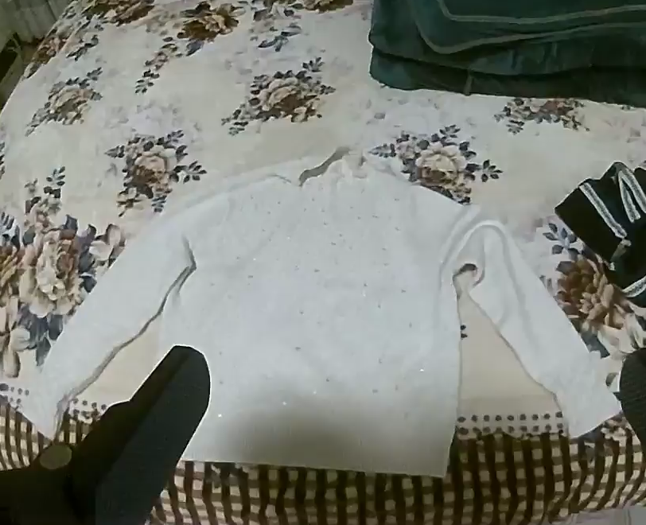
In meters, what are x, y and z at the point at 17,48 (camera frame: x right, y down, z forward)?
(-1.679, -1.029, 2.037)

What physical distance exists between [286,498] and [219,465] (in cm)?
10.9

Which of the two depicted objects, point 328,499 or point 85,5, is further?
point 85,5

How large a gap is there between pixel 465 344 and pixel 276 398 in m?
0.303

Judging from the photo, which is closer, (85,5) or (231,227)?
(231,227)

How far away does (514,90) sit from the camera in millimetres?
955

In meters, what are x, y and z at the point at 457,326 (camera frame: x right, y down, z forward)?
(0.207, 0.103, 0.745)

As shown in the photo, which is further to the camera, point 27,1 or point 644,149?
point 27,1

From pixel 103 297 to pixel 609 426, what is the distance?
0.875 m

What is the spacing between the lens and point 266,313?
2.549ft

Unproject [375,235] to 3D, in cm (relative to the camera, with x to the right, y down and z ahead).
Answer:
(8.9, -4.5, 83.4)

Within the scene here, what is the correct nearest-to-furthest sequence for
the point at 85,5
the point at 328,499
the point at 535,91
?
the point at 328,499, the point at 535,91, the point at 85,5

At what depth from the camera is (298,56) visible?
108.0 centimetres

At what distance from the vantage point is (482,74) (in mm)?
931

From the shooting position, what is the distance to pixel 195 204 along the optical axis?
902 millimetres

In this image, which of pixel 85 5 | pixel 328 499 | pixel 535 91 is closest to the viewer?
pixel 328 499

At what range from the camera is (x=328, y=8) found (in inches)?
45.29

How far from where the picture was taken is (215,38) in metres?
1.138

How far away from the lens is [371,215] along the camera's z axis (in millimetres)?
855

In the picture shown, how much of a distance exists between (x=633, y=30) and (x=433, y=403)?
82.7 cm

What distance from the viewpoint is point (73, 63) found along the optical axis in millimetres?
1169

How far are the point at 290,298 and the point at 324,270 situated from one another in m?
0.074

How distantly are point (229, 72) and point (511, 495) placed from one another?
103.0cm
